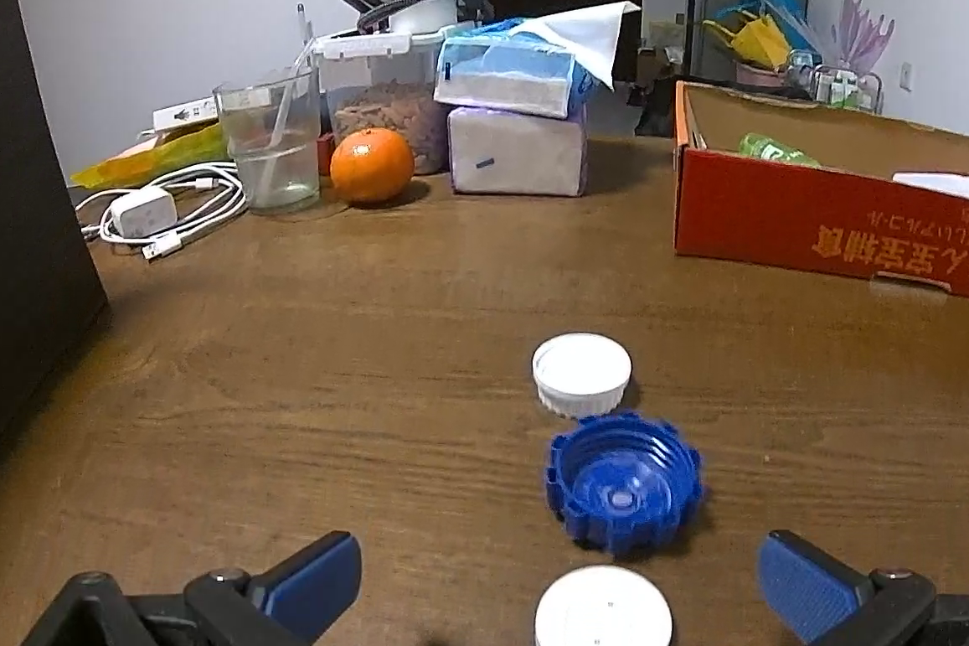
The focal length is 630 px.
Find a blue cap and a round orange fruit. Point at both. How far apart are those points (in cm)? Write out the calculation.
Blue cap: pixel (622, 479), depth ≈ 21.6 cm
Round orange fruit: pixel (376, 161), depth ≈ 41.6 cm
Offset across the image ≈ 24.6 cm
Depth offset = 41.6 − 21.6 = 20.0 cm
Total distance = √(offset across the image² + depth offset²) = √(24.6² + 20.0²) = 31.7 cm
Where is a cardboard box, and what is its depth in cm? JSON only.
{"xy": [850, 222], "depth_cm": 33.5}
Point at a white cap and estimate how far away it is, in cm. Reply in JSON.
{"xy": [604, 622], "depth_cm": 17.1}
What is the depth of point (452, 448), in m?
0.24
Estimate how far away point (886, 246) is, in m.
0.34
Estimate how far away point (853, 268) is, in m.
0.35
